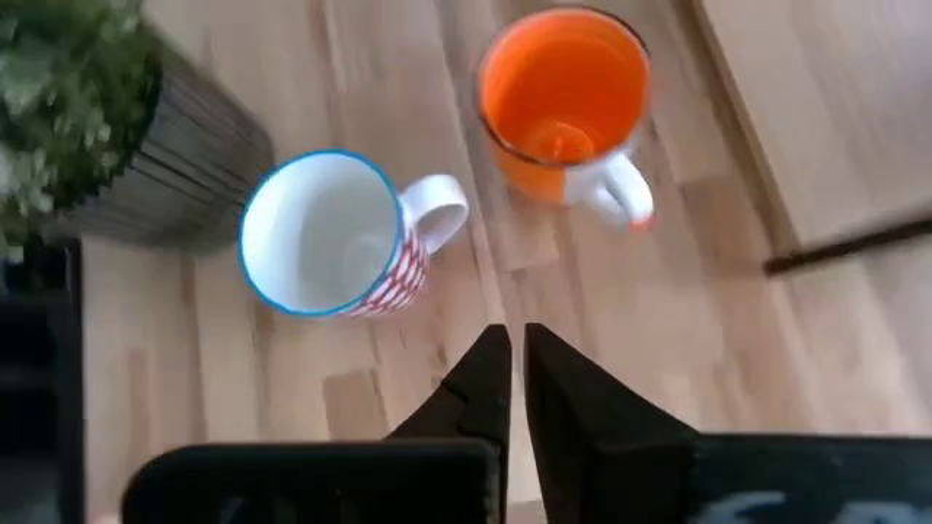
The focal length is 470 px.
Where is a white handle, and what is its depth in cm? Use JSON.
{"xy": [619, 198], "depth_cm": 23.9}
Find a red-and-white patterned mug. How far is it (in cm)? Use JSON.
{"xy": [338, 249], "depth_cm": 25.8}
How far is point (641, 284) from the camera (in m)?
0.307
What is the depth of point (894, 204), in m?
0.250
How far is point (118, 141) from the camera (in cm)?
23.3
